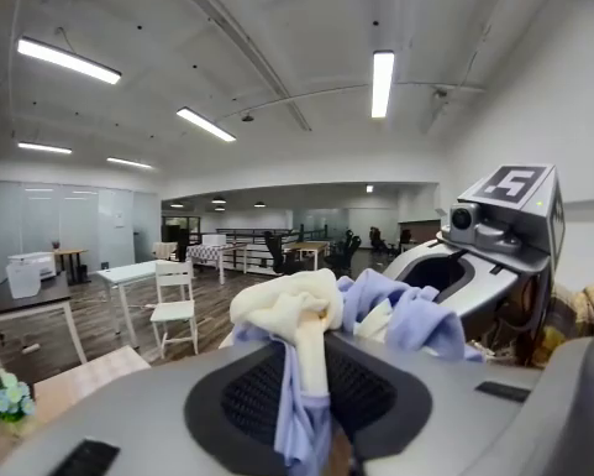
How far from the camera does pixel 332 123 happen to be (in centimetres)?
341.5

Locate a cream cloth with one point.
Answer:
[287, 301]

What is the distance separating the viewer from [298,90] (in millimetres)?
2491

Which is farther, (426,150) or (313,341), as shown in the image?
(426,150)

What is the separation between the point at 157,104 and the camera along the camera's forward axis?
101.75 inches

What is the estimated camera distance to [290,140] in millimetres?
3807

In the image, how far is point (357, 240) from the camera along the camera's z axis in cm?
408.8

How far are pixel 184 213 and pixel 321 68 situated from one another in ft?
16.607

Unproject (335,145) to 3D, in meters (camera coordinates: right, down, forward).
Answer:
(0.782, -1.928, 3.580)

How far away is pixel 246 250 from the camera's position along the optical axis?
434.4cm

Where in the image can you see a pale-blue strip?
(300,425)

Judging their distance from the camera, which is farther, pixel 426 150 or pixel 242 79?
pixel 426 150

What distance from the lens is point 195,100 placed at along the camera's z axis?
2.718 m

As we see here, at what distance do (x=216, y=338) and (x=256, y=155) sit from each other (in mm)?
3765

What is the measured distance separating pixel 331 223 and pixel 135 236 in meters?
5.462

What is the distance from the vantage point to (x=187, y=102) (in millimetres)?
2702

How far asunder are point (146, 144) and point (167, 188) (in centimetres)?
137.7

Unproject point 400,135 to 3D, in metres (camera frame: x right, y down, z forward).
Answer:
(2.087, -2.098, 3.194)

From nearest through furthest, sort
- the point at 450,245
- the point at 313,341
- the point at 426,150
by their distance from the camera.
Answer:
1. the point at 313,341
2. the point at 450,245
3. the point at 426,150
